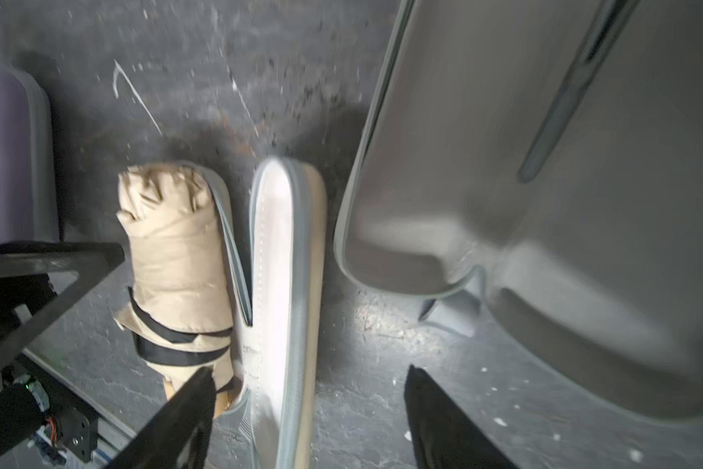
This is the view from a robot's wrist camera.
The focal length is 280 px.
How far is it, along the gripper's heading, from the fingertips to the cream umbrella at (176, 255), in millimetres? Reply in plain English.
Measured along the approach axis, the fingertips are short of the cream umbrella at (176, 255) by 84 mm.

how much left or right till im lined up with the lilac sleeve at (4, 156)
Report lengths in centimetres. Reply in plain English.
Seen from the wrist camera, the lilac sleeve at (4, 156) is offset from the fingertips by 26.9 cm to the left.

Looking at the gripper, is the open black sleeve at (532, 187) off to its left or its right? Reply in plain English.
In this image, the open black sleeve at (532, 187) sits on the gripper's right.

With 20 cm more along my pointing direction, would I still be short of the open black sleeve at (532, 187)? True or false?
False

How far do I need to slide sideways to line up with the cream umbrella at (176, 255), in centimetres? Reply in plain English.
Measured left/right from the fingertips, the cream umbrella at (176, 255) sits 8.8 cm to the left.

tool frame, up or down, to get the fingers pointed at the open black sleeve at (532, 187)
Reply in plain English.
In the tool frame, the vertical direction toward the open black sleeve at (532, 187) is up.

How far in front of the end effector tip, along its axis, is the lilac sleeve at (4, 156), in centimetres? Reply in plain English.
To be level with the lilac sleeve at (4, 156), the gripper must still advance 17.2 cm.

